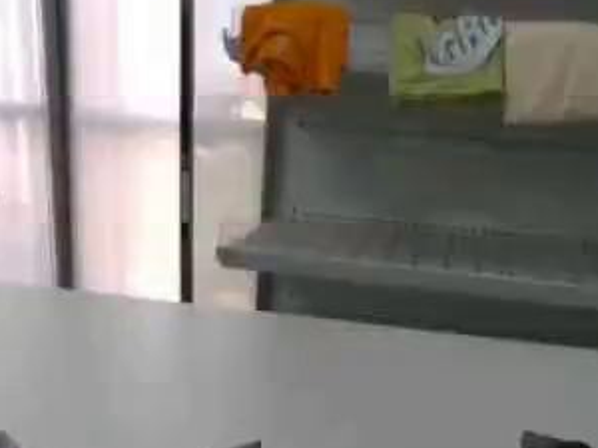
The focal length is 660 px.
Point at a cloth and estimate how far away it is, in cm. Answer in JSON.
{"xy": [565, 56], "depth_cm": 105.5}
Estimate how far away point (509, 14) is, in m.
1.410
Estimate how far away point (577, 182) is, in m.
1.455
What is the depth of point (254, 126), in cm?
172.6
